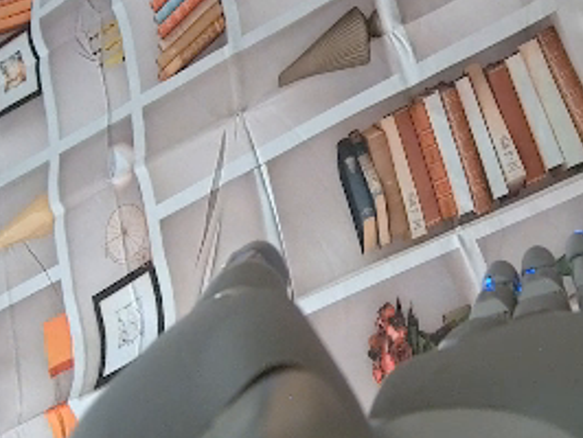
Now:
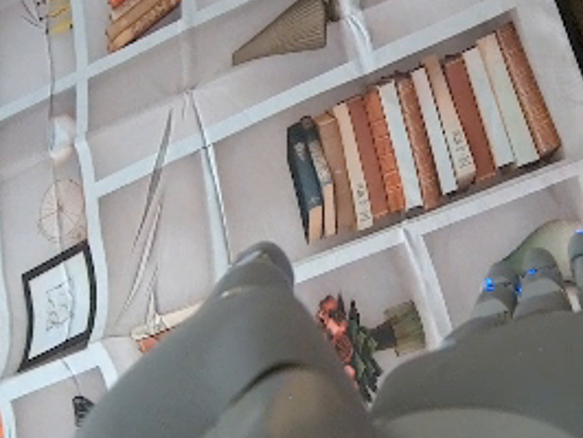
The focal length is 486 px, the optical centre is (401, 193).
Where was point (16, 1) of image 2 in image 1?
[70, 37]
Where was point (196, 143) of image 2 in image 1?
[249, 162]
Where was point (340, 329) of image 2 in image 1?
[399, 335]
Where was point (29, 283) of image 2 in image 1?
[99, 304]
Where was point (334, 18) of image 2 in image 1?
[376, 34]
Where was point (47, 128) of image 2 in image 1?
[107, 156]
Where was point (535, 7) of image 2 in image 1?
[576, 10]
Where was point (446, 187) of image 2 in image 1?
[496, 192]
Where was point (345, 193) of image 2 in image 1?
[397, 203]
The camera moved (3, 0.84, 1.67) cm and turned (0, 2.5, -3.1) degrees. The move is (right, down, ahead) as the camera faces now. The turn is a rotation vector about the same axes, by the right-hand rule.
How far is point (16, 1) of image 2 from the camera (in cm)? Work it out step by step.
Match in image 1: (70, 37)
Lens distortion: small, but non-square pixels can throw off triangulation
Depth ≈ 65.9 cm
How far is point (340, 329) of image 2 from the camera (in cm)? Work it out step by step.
Match in image 1: (399, 335)
Lens distortion: small, but non-square pixels can throw off triangulation
Depth ≈ 46.7 cm
